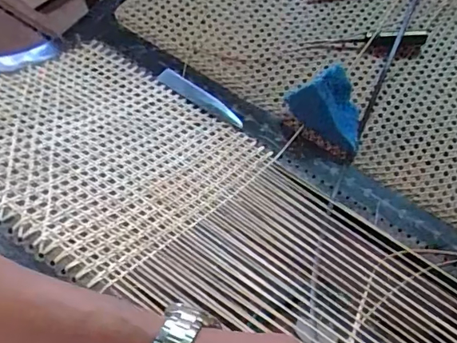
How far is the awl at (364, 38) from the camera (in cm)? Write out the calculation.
Opposite edges: (311, 42), (427, 39)
True size ≈ 16.6 cm
Size in pixels = √((427 − 311)² + (42 − 39)²) = 116 px
Focal length ≈ 480 px
Distance from the camera = focal length × true size ÷ size in pixels = 480 × 16.6 ÷ 116 = 68.7 cm
